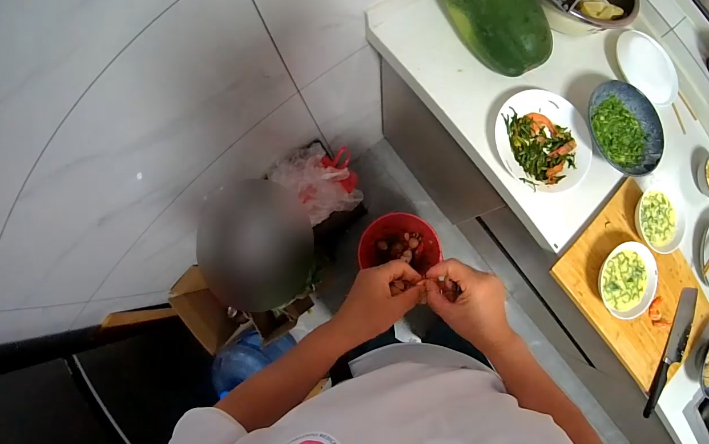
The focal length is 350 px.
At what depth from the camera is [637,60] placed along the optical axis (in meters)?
0.53

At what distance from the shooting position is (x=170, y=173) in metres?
0.60

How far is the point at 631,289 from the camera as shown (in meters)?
0.50

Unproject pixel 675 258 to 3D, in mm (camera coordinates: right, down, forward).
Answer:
(683, 94, 519)

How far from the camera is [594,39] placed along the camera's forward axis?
59.7cm

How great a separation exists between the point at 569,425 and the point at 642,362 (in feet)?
1.31

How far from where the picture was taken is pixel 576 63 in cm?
59.6

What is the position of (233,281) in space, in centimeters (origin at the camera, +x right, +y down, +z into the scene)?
(-47.4, 22.7, 128.6)

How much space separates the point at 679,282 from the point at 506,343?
54.6cm

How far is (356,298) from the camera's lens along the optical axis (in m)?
0.42

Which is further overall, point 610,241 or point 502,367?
point 610,241

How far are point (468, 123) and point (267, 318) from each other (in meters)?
1.08

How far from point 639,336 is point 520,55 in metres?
0.62

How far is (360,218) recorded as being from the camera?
154.5cm

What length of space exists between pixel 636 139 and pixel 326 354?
69.2 centimetres

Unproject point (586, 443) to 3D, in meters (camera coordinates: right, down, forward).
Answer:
(0.260, 0.281, 0.295)

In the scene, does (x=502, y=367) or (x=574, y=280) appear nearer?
(x=502, y=367)

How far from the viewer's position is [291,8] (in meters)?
0.48

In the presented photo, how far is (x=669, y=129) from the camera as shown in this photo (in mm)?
567

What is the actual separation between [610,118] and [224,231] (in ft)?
3.75
